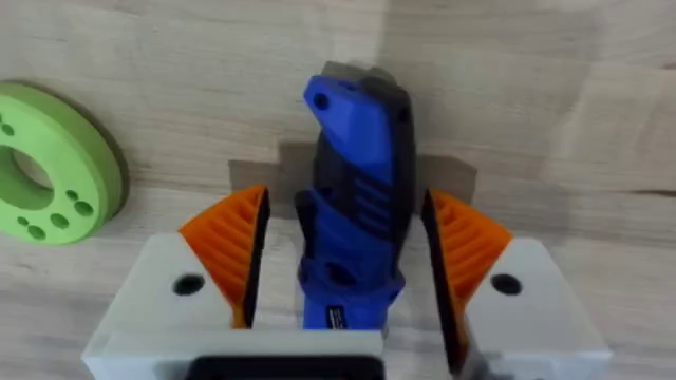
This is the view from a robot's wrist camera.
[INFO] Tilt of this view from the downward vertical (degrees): 29
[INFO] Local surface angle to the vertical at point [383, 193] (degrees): 78
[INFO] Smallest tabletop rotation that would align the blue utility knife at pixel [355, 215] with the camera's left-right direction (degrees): 89
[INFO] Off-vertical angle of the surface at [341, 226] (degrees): 71
